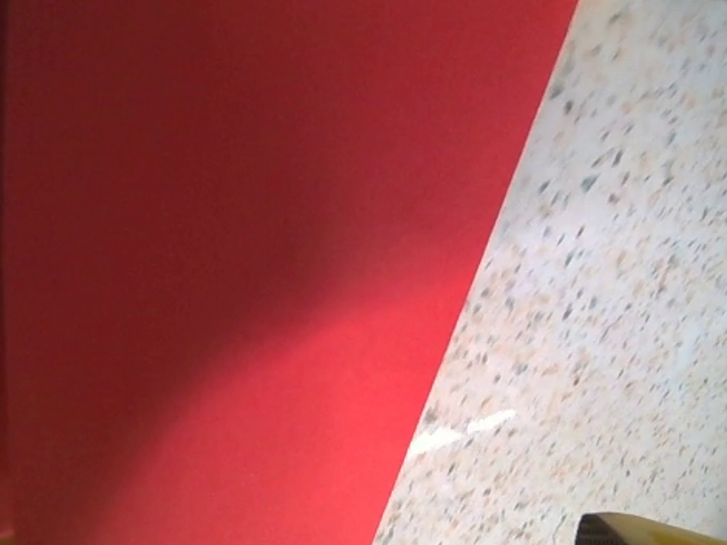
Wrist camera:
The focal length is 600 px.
Estimate depth: the red sheet at 263,144.
(A) 8.9 cm (B) 13.3 cm

(A)

Before grasping the red sheet at 263,144, what lateral and vertical alignment move is needed?
(A) left: 1.6 cm; up: 5.5 cm (B) left: 1.6 cm; down: 5.5 cm

(A)

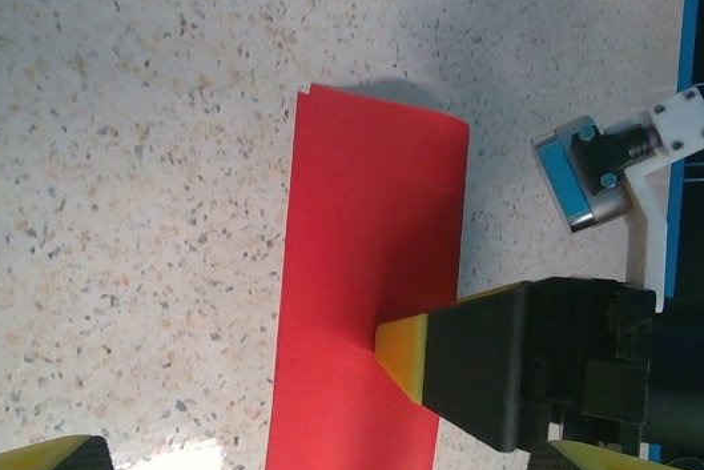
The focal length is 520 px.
Estimate depth: the red paper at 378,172.
(A) 4.8 cm (B) 50.7 cm (C) 23.2 cm (D) 10.6 cm

(C)

Before grasping the red paper, what lateral and vertical alignment move is needed?
(A) right: 2.6 cm; up: 0.7 cm (B) left: 2.6 cm; up: 0.7 cm

(A)

